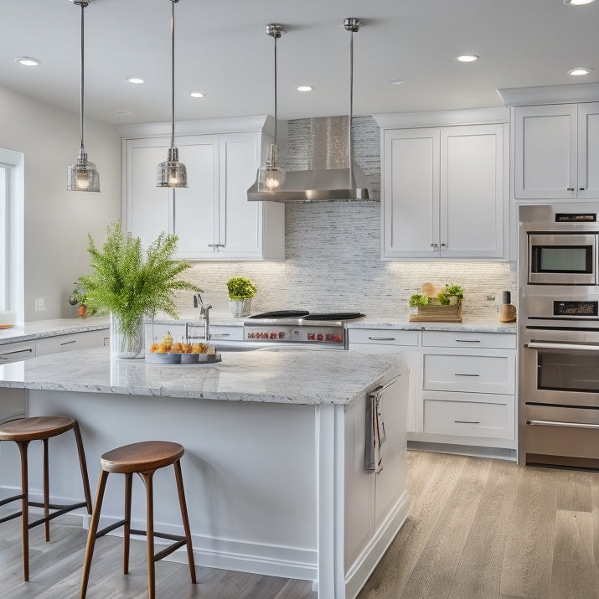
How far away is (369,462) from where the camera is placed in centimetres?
289

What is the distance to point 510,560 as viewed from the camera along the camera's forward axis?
310 centimetres

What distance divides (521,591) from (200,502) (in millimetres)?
1406

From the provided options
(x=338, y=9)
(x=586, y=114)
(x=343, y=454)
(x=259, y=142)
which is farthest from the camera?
(x=259, y=142)

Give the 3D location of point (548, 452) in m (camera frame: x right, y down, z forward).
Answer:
(1.70, 1.04, 4.65)

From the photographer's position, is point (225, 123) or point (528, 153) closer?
point (528, 153)

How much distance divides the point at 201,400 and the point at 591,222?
9.71ft

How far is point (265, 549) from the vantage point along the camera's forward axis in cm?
294

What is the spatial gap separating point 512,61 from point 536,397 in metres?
2.20

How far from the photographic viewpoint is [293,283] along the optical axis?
19.9 feet

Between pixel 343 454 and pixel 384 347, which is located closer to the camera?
pixel 343 454

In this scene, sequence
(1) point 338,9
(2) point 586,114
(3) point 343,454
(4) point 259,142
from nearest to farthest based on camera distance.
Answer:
(3) point 343,454 → (1) point 338,9 → (2) point 586,114 → (4) point 259,142

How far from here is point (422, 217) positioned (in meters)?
5.34

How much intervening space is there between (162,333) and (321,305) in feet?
4.52

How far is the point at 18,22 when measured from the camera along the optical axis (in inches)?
139

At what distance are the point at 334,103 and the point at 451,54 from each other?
53.9 inches

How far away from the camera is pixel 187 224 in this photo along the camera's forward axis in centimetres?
589

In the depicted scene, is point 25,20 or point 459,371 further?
point 459,371

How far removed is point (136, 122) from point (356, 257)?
7.30 ft

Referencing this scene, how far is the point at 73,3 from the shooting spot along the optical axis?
3258mm

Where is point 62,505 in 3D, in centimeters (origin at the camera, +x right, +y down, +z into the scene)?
(-116, 101, 333)

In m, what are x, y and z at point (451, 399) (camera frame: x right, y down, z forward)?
(1.10, 0.72, 4.94)

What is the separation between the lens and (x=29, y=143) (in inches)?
198
